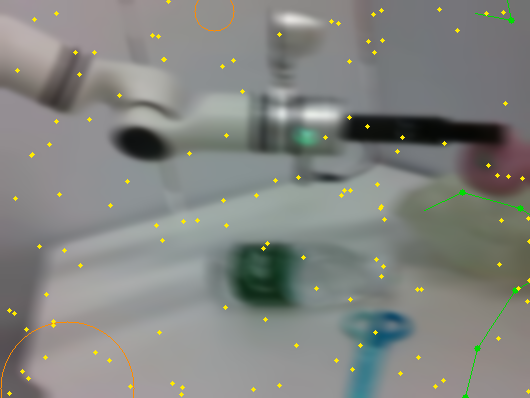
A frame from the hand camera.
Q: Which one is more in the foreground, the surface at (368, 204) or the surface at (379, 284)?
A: The surface at (379, 284)
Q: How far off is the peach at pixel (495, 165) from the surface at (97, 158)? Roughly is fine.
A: Approximately 63cm
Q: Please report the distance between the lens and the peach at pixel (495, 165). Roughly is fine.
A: Approximately 44cm
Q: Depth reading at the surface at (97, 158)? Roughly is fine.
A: Approximately 84cm
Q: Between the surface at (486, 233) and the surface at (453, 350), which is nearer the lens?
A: The surface at (453, 350)
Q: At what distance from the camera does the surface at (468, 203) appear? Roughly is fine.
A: Approximately 56cm
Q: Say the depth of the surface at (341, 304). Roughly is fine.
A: Approximately 48cm
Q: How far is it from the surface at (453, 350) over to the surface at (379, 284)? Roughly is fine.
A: Approximately 9cm
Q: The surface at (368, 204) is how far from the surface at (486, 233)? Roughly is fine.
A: Approximately 24cm
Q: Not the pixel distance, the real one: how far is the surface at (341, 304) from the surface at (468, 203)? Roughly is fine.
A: Approximately 20cm
